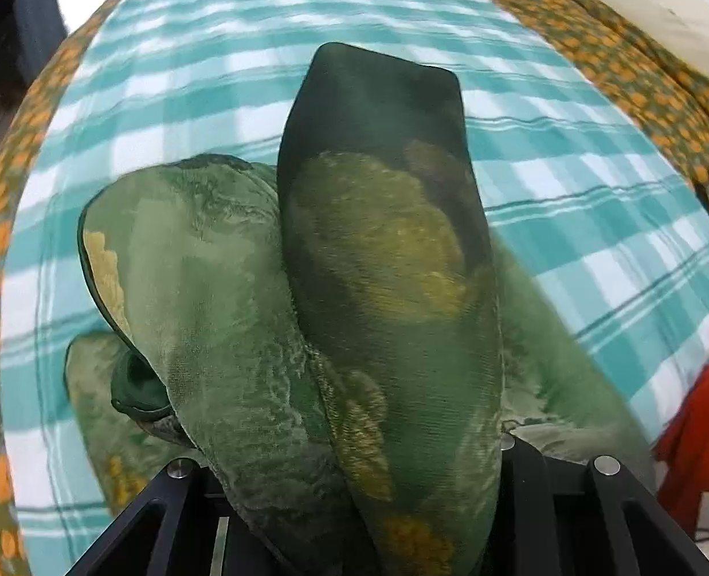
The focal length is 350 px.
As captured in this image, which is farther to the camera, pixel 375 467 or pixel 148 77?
pixel 148 77

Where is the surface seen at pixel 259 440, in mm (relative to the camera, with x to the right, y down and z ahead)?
(-20, 31, 65)

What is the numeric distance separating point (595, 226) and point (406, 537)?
49.5cm

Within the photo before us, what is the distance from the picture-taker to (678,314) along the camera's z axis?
0.337 m

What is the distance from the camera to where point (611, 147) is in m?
0.516

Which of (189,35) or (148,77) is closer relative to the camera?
(148,77)

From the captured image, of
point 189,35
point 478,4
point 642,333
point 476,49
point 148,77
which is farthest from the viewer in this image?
point 478,4

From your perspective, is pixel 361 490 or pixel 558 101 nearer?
pixel 361 490

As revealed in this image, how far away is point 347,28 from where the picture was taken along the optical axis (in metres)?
0.563

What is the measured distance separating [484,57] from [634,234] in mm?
495

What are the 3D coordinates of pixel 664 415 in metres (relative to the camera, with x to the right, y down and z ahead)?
(0.360, 0.155, 0.273)

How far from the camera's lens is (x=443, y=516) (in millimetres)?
51

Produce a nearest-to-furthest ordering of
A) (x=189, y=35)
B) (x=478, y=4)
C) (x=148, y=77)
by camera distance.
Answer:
(x=148, y=77)
(x=189, y=35)
(x=478, y=4)

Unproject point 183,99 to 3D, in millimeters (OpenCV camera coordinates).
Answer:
(-252, -265, 408)

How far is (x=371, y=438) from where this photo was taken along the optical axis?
5.7 cm

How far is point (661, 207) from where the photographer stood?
450 millimetres

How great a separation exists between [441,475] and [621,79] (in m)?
1.115

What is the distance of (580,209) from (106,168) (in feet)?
2.088

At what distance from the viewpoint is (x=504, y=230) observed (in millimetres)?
376

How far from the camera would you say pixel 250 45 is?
493 mm

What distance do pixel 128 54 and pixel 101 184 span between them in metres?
0.387

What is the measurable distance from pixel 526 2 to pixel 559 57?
40.6 cm

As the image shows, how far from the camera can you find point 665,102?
57.3 centimetres
